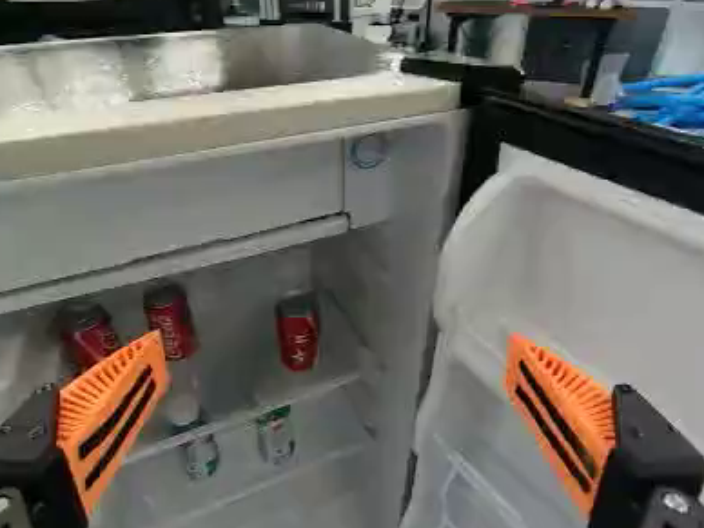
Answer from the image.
Depth-wise, of the fridge at (x=156, y=133) and the nearer-to-door red can at (x=296, y=332), the nearer is the fridge.
The width across the nearer-to-door red can at (x=296, y=332) works out to 2.3 in.
Going straight from the door at (x=645, y=294) to the nearer-to-door red can at (x=296, y=332) covers 15.4 in.
